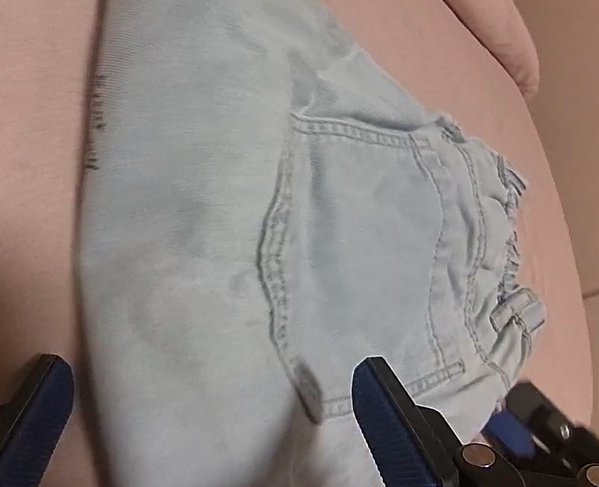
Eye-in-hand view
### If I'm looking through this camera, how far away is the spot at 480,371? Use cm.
23.4 cm

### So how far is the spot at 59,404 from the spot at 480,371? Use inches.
8.4 in

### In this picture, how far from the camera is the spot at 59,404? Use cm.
8.8 cm

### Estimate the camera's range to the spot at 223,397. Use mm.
112 mm

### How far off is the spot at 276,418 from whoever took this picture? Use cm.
12.3 cm

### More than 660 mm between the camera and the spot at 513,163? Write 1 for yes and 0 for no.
0

